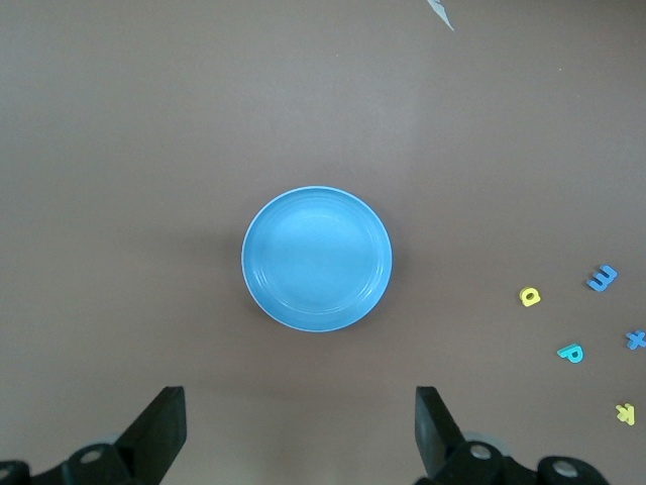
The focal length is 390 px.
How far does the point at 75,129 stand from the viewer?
50.1 centimetres

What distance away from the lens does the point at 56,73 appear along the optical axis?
0.49 m

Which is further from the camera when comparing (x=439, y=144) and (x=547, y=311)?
(x=547, y=311)

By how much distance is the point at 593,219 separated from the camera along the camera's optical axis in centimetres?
53.5

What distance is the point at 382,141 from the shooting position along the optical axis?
1.677ft

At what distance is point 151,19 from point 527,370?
697 mm

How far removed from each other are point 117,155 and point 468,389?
23.24 inches

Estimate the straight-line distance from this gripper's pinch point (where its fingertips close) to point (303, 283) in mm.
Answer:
374

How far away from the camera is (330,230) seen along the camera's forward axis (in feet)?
1.73

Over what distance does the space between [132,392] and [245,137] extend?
40.0 cm

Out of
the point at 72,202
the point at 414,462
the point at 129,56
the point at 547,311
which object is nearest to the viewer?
the point at 129,56

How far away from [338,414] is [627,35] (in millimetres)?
637

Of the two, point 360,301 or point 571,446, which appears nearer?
point 360,301

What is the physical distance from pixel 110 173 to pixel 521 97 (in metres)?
0.55

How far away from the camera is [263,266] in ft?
1.74

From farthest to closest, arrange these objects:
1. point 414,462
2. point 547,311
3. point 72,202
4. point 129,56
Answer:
point 414,462 > point 547,311 > point 72,202 > point 129,56

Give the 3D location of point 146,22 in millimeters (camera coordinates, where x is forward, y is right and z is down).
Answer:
(480, -222, -277)

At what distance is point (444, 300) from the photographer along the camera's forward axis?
552 mm

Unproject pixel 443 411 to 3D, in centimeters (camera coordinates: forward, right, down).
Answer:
(12.8, 3.9, 5.4)

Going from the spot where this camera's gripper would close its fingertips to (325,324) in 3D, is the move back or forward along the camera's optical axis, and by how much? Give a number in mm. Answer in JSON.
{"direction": "forward", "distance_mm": 370}

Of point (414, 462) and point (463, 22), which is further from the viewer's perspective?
point (414, 462)

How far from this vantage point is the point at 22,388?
1.843ft

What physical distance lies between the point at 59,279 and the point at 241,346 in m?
0.27

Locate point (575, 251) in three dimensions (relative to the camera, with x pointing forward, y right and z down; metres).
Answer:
(0.543, 0.349, 0.006)

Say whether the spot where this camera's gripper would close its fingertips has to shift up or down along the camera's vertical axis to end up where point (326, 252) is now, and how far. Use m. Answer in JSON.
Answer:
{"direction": "up", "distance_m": 0.055}

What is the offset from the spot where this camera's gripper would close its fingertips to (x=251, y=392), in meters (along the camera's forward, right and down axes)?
(0.406, -0.098, 0.151)

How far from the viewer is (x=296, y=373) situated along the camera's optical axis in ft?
1.86
